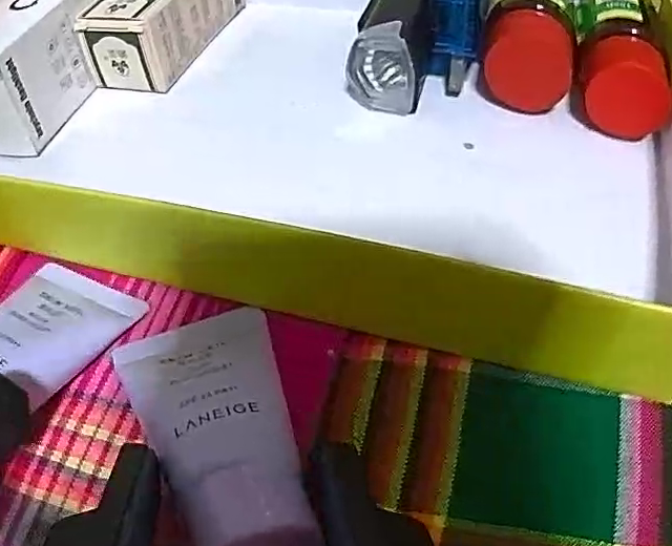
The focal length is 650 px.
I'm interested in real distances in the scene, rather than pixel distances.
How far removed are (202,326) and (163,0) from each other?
121 millimetres

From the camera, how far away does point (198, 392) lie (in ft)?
0.412

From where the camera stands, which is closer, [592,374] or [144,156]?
[592,374]

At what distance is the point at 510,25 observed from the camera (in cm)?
18.1

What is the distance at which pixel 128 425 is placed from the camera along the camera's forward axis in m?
0.140

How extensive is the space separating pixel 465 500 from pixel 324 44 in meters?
0.169

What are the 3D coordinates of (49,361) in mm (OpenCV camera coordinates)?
(-66, 21, 140)

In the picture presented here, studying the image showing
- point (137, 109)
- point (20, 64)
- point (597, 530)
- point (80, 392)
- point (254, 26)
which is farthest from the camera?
point (254, 26)

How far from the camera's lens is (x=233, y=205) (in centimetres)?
18.0

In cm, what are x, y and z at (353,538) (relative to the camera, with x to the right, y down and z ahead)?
(0.3, 3.9, 9.0)

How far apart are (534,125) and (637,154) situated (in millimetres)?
34

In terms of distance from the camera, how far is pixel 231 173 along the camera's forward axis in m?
0.188

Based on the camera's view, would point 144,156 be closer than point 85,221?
No

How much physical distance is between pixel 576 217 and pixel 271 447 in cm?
10.8

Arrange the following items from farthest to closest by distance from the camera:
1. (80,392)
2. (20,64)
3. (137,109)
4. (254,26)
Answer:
(254,26)
(137,109)
(20,64)
(80,392)

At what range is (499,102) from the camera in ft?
0.663

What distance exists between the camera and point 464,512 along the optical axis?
12.5cm

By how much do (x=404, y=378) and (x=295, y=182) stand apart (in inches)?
2.69

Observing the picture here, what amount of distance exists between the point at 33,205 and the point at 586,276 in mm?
144

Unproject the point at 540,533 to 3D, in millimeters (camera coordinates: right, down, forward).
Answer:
(43, 52, 120)

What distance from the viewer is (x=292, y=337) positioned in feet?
0.503

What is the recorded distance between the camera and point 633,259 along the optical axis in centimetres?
16.2

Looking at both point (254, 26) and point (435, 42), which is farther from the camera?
point (254, 26)
